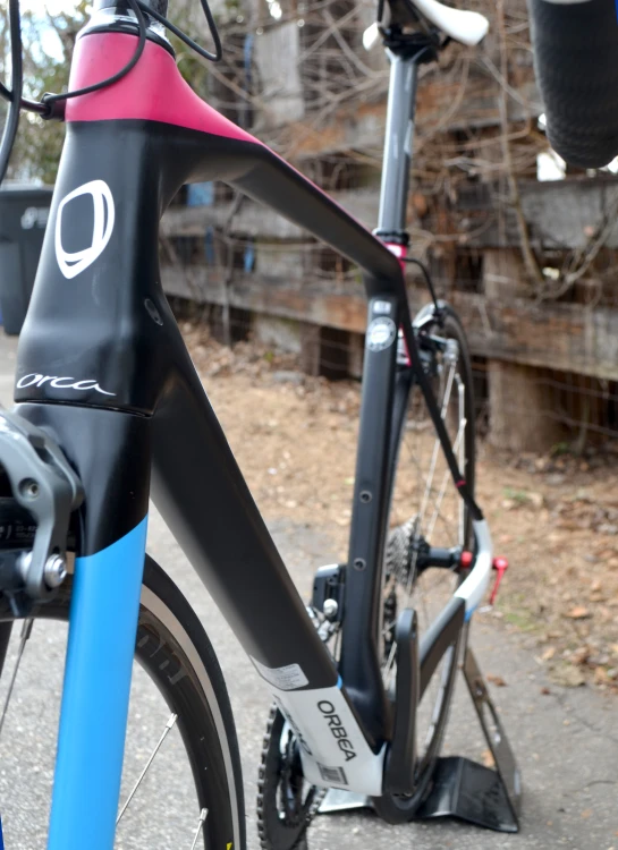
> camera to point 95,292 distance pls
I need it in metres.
About 1.054 metres.
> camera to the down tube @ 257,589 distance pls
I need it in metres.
About 1.249 metres.
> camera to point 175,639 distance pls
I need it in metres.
About 1.145 metres.
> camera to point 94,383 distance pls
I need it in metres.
About 1.044 metres.
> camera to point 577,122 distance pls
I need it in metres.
About 1.192 metres.
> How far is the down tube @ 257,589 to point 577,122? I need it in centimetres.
About 48.8 centimetres.
